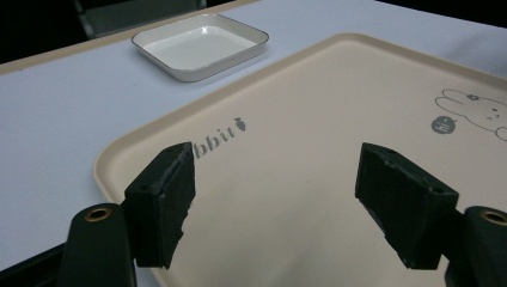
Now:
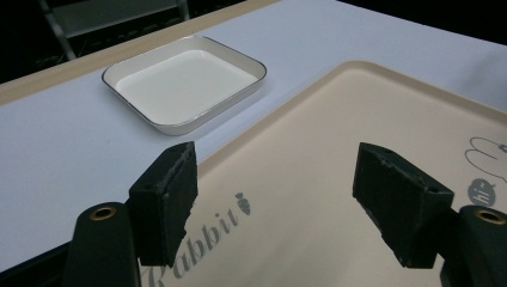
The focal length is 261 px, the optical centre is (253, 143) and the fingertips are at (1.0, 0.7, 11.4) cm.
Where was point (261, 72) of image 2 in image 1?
[264, 39]
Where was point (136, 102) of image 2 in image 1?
[159, 59]
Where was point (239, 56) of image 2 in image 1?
[247, 28]
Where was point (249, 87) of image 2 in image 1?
[251, 49]
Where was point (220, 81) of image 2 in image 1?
[228, 47]
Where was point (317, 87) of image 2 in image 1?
[312, 51]
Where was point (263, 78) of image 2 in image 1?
[265, 43]
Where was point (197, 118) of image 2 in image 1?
[208, 67]
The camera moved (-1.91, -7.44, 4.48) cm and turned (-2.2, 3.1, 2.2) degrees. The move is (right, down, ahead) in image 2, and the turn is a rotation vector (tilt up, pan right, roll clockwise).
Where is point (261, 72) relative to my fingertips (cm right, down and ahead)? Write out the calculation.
In image 1: (264, 39)
Lens distortion: small
Without the rotation = (264, 39) rotated by (2.2, -3.1, -2.2) degrees = (246, 27)
Shift in y = 27 − 72 = -45 px
Pixels from centre = 27 − 143 = -116 px
Depth = (focal length × move down − pixels from centre × move ahead) ÷ shift = (261 × (-7.44) − (-116) × 4.48) ÷ (-45) = (-1941.84 − (-519.68)) ÷ (-45) = -1422.16 ÷ (-45) = 31.6 cm
Right of the camera = (x − centre x) × depth ÷ focal length = (261 − 253) × 31.6 ÷ 261 = 1.0 cm
Down from the camera = (y − centre y) × depth ÷ focal length = (72 − 143) × 31.6 ÷ 261 = -8.6 cm
Offset = (right, down, depth) − fingertips = (1.0, -8.6, 31.6) − (1.0, 0.7, 11.4) = (0.0, -9.3, 20.2) cm
Would the fingertips close on that exact spot? no
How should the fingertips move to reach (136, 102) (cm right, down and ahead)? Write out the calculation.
In image 1: (159, 59)
Lens distortion: small
Without the rotation = (159, 59) rotated by (2.2, -3.1, -2.2) degrees = (138, 50)
Shift in y = 50 − 102 = -52 px
Pixels from centre = 50 − 143 = -93 px
Depth = (focal length × move down − pixels from centre × move ahead) ÷ shift = (261 × (-7.44) − (-93) × 4.48) ÷ (-52) = (-1941.84 − (-416.64)) ÷ (-52) = -1525.2 ÷ (-52) = 29.3 cm
Right of the camera ≈ -13.2 cm
Down from the camera ≈ -4.7 cm
Offset = (right, down, depth) − fingertips = (-13.2, -4.7, 29.3) − (1.0, 0.7, 11.4) = (-14.2, -5.4, 17.9) cm
Would the fingertips close on that exact spot? no
